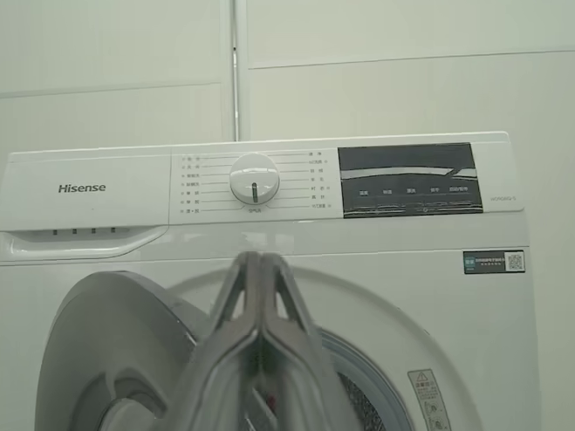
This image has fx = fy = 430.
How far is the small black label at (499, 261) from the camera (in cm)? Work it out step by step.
Physical size ≈ 6.0 cm
Opposite edges: (463, 263), (524, 261)
Apparent size = sqrt((524 - 463)^2 + (263 - 261)^2) = 61 px
Depth = focal length * physical size / apparent size = 430 * 6.0 / 61 = 42.3 cm
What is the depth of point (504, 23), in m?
0.923
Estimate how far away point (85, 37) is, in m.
0.974
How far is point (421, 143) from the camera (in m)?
0.442
